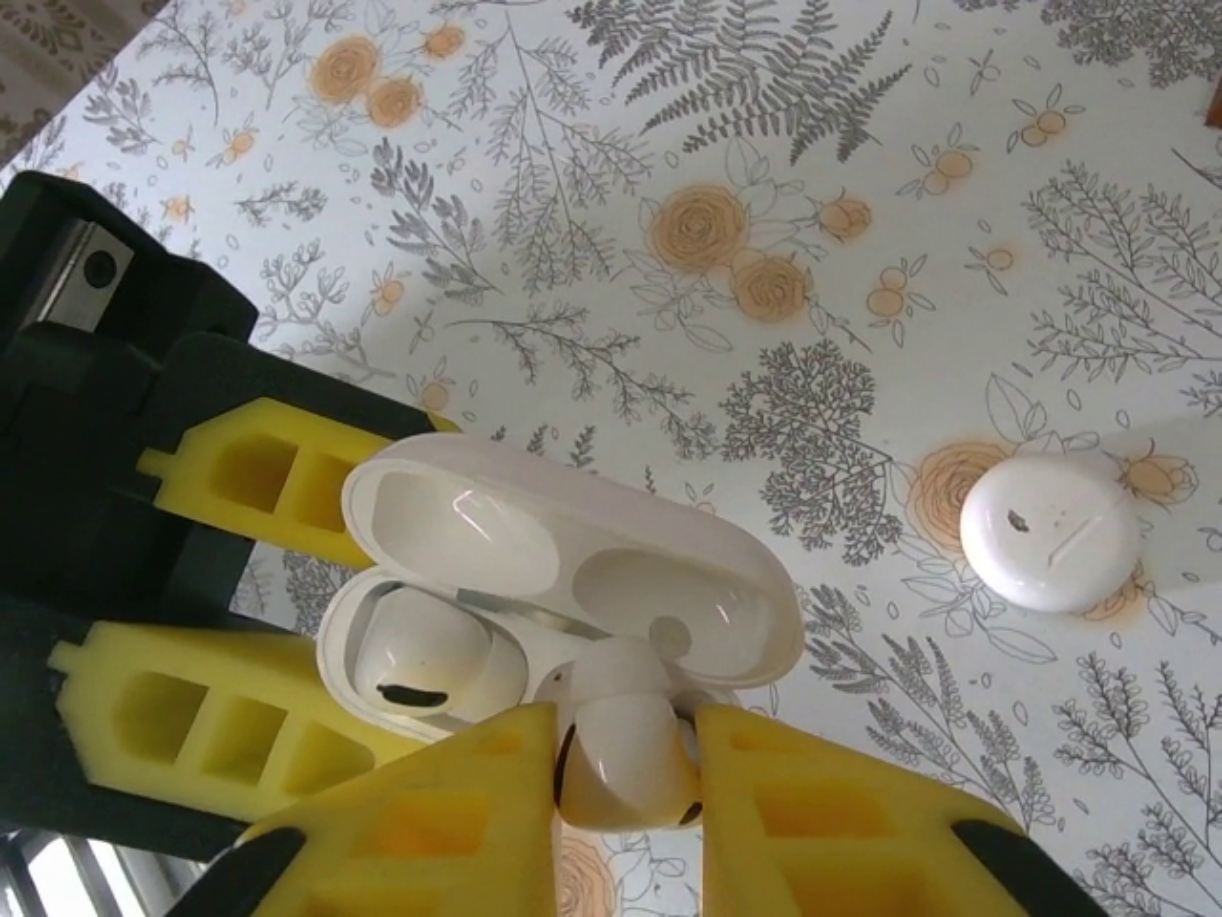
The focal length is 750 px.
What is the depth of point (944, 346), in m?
0.265
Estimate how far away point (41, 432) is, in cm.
9.9
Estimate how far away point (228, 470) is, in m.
0.105
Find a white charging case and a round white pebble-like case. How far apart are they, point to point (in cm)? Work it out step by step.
White charging case: pixel (575, 575), depth ≈ 9.1 cm
Round white pebble-like case: pixel (1049, 530), depth ≈ 22.3 cm
Offset across the image ≈ 13.5 cm
Depth offset = 22.3 − 9.1 = 13.2 cm
Straight-line distance = √(offset across the image² + depth offset²) = √(13.5² + 13.2²) = 18.9 cm
